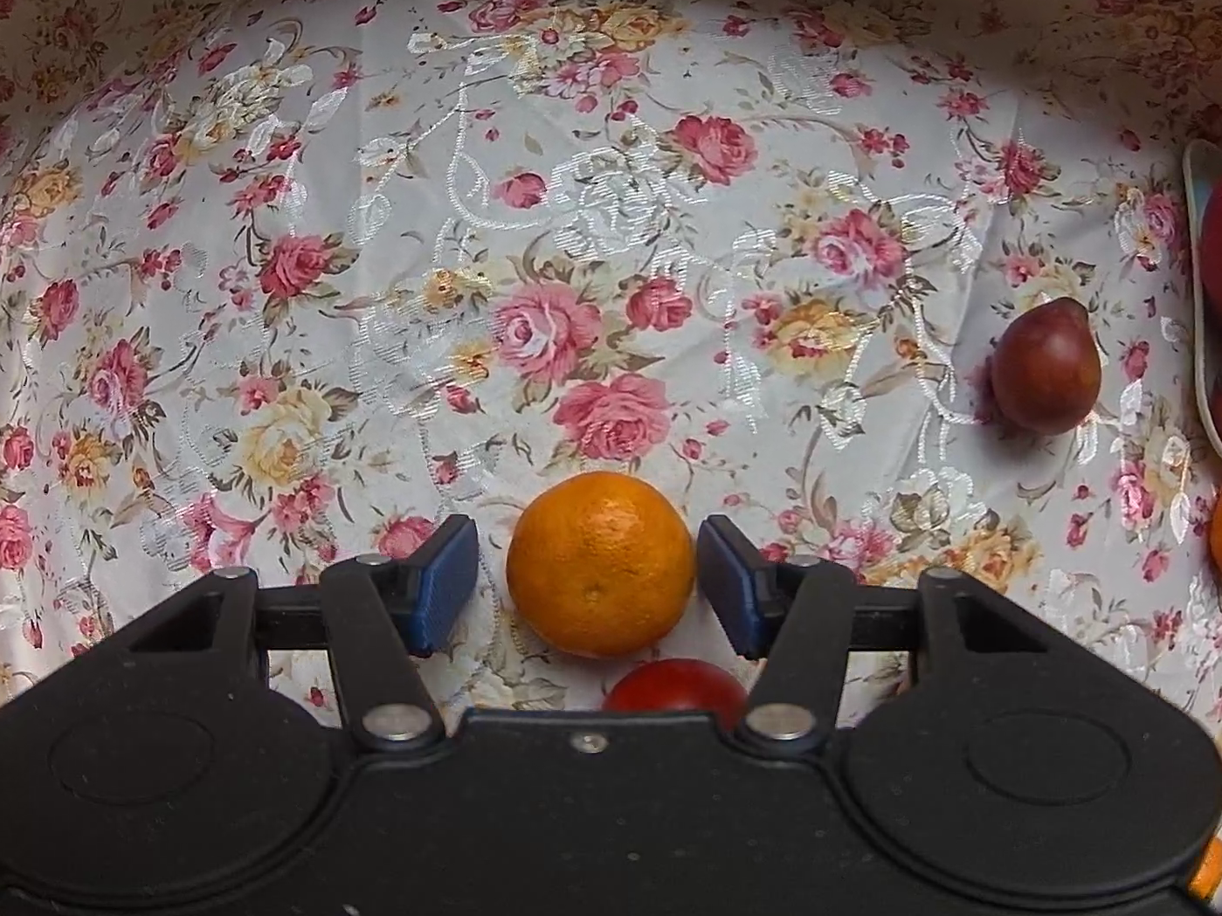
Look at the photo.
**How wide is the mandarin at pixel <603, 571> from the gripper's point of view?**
Best guess: 4.0 cm.

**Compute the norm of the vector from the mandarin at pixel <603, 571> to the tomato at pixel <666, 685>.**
About 3.4 cm, straight-line.

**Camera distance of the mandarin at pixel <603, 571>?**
12.7 cm from the camera.

